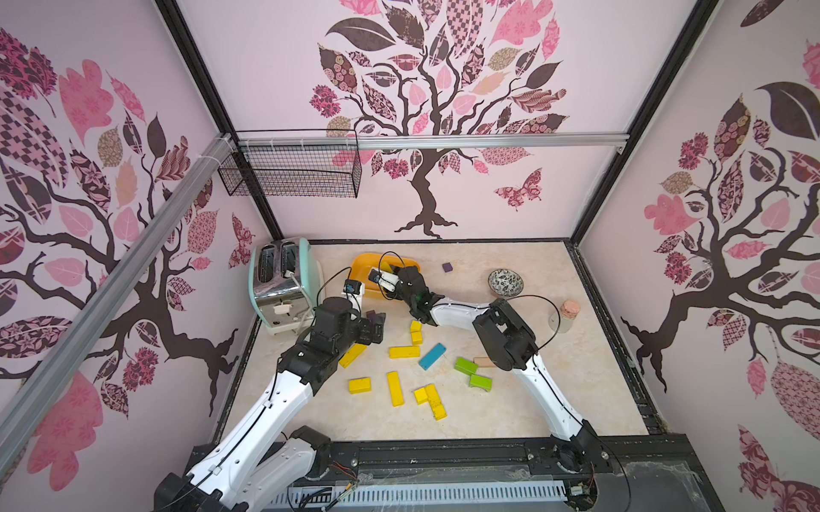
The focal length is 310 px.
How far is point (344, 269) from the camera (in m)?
0.579
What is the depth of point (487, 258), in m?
1.195
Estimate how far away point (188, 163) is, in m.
0.768
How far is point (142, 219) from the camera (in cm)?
63.8
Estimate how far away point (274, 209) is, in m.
1.142
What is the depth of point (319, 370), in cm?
53.0
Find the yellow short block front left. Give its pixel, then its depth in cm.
(364, 385), 85.7 cm
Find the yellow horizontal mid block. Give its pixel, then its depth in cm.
(394, 352), 93.2 cm
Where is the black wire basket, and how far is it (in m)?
(335, 173), 0.838 m
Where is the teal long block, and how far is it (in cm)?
(426, 362), 91.4 cm
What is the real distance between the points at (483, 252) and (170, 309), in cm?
97.4
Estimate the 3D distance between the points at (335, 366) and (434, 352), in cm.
42.1
